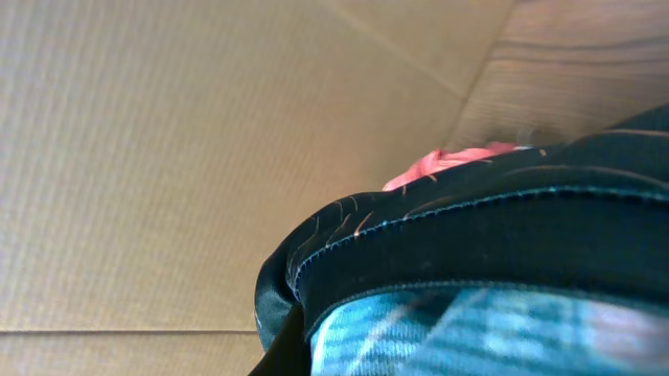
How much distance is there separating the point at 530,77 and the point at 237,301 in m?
0.433

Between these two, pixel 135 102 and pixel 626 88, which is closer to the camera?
pixel 135 102

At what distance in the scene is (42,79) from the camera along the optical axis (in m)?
0.251

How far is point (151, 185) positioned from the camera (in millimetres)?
312

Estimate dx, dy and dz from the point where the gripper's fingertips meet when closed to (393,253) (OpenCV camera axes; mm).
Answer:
(13, -20, -25)

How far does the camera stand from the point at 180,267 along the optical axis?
13.88 inches

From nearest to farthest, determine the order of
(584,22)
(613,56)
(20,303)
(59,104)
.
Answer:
(59,104) < (20,303) < (613,56) < (584,22)

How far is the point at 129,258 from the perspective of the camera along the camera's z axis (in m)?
0.325

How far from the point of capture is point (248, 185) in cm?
35.8

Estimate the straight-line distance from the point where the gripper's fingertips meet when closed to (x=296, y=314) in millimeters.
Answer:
22

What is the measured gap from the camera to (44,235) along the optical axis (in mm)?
286

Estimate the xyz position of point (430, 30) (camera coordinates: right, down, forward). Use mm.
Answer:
(109, -186, 399)

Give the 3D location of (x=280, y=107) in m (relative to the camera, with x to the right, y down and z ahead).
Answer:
(-0.058, -0.083, 0.345)

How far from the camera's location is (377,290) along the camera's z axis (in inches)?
2.62

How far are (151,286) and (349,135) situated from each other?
26.6 centimetres

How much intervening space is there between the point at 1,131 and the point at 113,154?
0.071m

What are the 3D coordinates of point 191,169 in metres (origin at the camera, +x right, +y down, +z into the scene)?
(-0.139, -0.018, 0.324)

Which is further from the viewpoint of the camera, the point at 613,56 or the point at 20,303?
the point at 613,56

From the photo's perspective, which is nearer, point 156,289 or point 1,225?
point 1,225

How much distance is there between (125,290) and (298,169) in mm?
212

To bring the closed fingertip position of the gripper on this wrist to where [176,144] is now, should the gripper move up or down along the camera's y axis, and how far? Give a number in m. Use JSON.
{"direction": "up", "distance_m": 0.074}

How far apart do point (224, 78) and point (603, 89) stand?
1.199 feet

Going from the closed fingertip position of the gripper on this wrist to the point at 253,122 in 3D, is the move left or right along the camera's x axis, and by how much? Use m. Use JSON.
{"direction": "left", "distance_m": 0.082}

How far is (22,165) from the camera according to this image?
10.37 inches

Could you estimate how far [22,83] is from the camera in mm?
247

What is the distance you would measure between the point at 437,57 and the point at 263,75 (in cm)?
22.0

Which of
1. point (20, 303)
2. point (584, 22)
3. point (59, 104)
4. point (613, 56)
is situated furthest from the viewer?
point (584, 22)
